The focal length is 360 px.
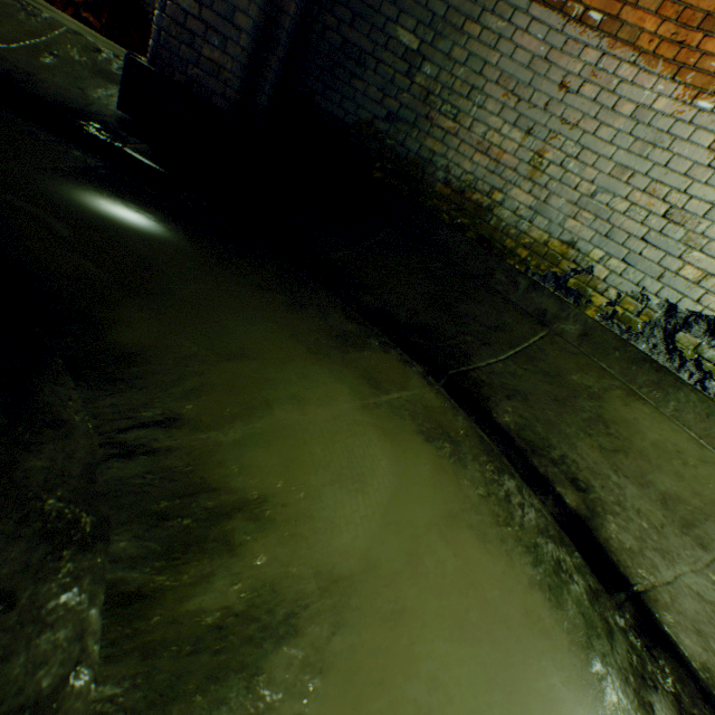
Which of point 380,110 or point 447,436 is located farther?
point 380,110

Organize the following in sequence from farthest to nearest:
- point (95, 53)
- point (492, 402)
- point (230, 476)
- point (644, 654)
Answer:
point (95, 53), point (492, 402), point (644, 654), point (230, 476)

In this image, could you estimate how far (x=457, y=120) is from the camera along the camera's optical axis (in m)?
3.18

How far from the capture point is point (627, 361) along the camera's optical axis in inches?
106

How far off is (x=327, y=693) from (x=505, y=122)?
382 cm

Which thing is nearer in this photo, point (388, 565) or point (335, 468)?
point (388, 565)

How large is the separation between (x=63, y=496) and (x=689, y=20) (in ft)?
13.7

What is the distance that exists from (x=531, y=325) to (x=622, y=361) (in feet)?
2.27

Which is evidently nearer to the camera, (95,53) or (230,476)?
(230,476)

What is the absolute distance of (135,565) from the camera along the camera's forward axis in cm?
75

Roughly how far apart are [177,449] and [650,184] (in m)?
3.53

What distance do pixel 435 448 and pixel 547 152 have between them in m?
2.80

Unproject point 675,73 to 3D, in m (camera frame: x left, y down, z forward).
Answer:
(-2.24, -2.00, 2.52)

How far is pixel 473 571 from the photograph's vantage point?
1186mm

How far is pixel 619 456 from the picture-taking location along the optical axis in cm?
213

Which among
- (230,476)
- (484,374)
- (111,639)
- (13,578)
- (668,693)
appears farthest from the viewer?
(484,374)

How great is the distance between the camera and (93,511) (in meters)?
0.68

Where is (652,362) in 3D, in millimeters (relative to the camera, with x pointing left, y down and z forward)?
(-2134, 36, 2582)

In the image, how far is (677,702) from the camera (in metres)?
1.18

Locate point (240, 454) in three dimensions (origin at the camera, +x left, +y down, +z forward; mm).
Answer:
(359, 297, 1100)

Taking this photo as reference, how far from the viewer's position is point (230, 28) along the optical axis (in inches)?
104

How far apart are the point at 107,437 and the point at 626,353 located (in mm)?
3214

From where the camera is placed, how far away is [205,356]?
137cm
